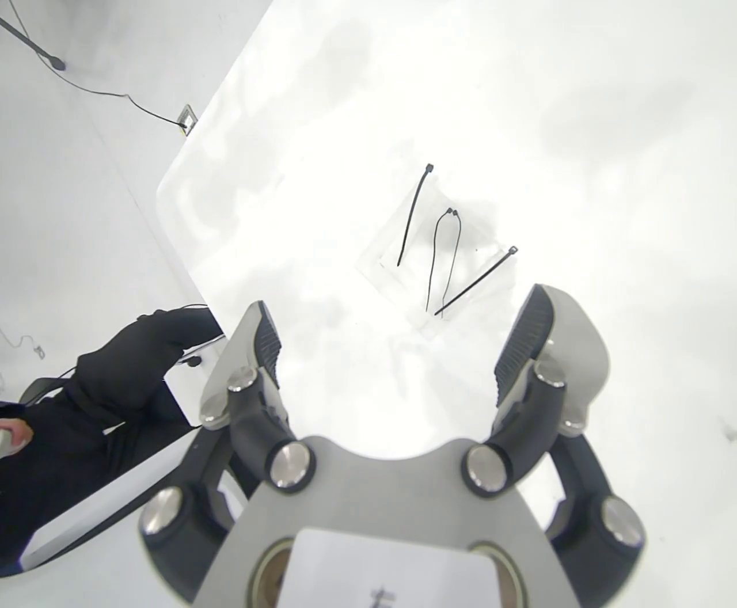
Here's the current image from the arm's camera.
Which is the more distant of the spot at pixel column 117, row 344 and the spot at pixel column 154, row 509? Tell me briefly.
The spot at pixel column 117, row 344 sits farther back.
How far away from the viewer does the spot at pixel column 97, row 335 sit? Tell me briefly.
I'd estimate 179.3 centimetres.
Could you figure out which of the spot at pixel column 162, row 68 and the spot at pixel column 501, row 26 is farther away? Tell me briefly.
The spot at pixel column 162, row 68, by depth.
